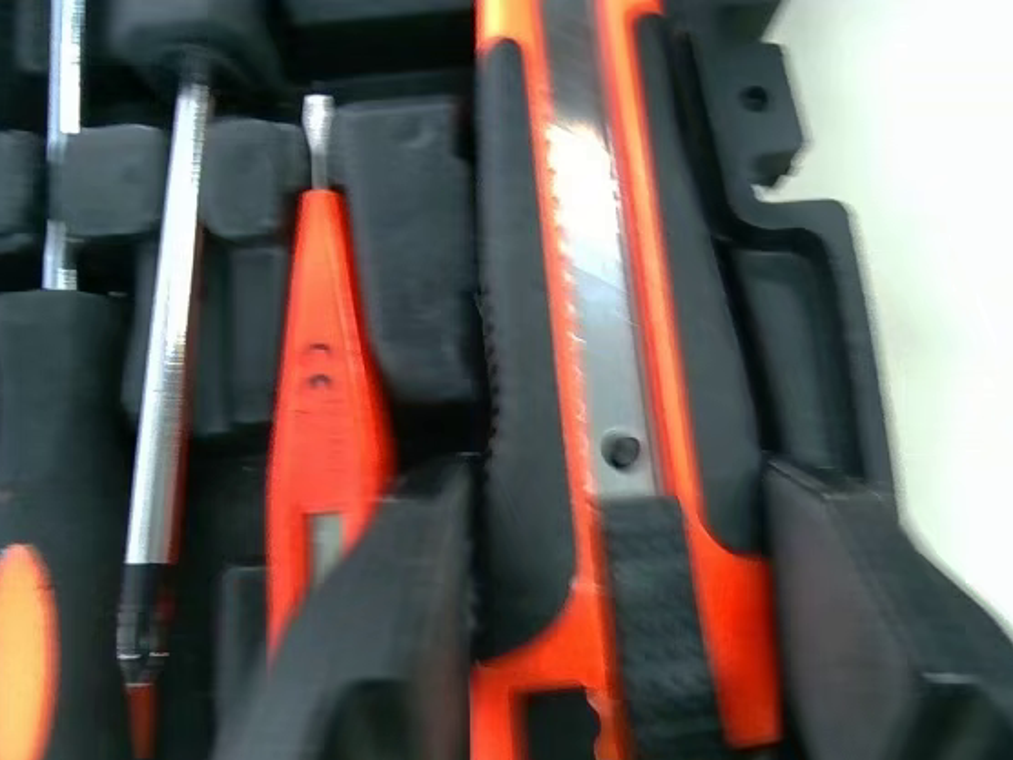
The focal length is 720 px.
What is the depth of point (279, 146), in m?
0.112
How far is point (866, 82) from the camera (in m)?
0.141
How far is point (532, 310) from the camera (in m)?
0.105
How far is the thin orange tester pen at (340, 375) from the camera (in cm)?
10.3
